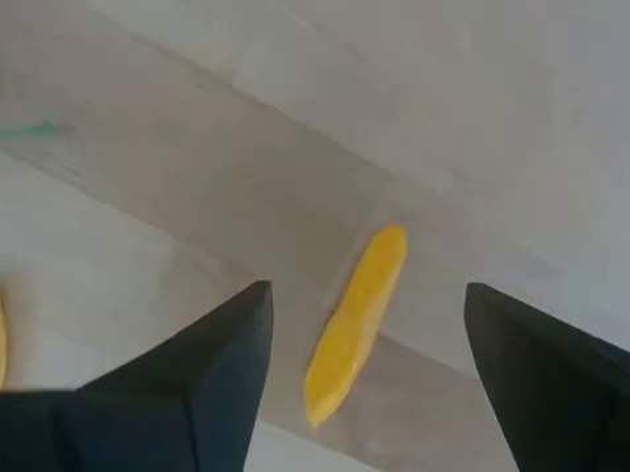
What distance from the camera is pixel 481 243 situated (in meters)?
0.133

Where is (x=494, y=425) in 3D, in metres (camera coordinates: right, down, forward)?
(0.065, 0.069, 0.150)

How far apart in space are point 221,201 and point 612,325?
13.7 centimetres

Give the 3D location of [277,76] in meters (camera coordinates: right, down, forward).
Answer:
(-0.011, -0.045, 0.122)

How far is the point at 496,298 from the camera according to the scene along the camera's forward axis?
3.49 inches

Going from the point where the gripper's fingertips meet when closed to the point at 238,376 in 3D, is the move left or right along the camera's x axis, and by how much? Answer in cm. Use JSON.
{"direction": "left", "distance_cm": 3.0}

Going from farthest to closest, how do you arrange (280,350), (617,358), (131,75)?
(280,350) → (131,75) → (617,358)

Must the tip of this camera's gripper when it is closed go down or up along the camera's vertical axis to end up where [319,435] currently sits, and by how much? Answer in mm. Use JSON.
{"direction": "down", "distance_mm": 53}

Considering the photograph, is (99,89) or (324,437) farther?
(324,437)

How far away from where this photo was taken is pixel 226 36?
12.0 centimetres

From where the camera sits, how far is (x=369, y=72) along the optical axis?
121mm

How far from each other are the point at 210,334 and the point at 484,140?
97mm

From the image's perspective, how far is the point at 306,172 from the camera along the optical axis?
0.423ft

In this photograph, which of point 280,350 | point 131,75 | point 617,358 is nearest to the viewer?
point 617,358

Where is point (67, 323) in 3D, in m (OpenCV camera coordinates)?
(-0.081, 0.029, 0.143)

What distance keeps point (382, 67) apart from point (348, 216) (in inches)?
1.75

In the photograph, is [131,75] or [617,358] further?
[131,75]

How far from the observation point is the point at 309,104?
12.4cm

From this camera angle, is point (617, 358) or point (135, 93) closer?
point (617, 358)

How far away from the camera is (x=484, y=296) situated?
9.1cm

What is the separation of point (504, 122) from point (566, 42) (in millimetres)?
27

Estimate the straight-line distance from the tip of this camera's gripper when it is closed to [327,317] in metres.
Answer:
0.035

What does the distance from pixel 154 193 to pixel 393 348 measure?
0.299 ft

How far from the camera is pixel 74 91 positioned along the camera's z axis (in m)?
0.125

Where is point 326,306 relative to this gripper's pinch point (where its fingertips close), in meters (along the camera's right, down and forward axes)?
(-0.013, 0.004, 0.031)

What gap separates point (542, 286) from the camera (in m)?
0.137

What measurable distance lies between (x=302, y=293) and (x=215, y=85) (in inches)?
2.66
